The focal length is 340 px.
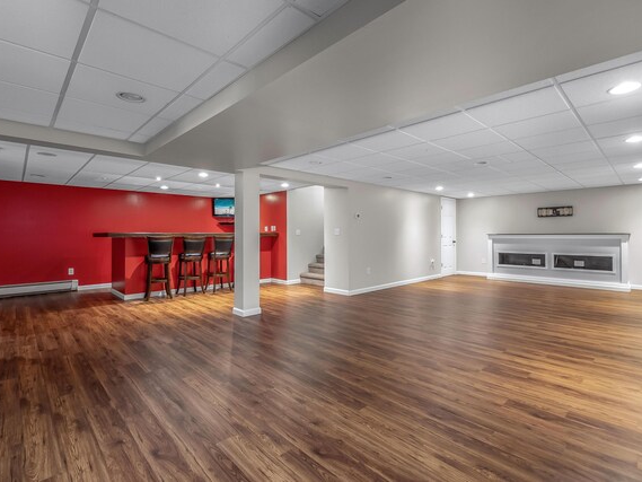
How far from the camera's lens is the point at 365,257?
7.04 metres

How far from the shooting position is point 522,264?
27.9 feet

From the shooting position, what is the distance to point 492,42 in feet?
5.52

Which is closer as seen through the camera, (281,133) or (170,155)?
(281,133)

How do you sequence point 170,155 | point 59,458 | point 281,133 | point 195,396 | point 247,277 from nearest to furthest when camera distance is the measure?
1. point 59,458
2. point 195,396
3. point 281,133
4. point 170,155
5. point 247,277

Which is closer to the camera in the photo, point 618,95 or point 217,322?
point 618,95

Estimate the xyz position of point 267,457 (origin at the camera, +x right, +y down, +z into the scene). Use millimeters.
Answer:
(-283, 1162, 1832)

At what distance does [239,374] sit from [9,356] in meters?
2.45

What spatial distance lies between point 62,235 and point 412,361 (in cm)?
772

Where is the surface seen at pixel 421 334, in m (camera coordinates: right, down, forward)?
(1.21, 1.13, 4.07)

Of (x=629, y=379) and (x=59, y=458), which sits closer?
(x=59, y=458)

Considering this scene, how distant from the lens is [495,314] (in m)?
5.06

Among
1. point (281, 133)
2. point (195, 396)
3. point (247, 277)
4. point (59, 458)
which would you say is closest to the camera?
point (59, 458)

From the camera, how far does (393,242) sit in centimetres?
771

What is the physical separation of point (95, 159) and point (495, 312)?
632cm

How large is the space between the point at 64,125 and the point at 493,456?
449 cm

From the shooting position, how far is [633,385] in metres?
2.61

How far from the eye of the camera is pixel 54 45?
204 cm

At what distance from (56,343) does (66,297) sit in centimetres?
355

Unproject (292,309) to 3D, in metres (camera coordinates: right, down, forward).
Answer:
(-0.45, 1.11, 5.51)

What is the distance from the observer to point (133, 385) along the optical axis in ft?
9.03

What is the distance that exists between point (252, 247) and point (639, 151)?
530 centimetres

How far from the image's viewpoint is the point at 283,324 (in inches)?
182
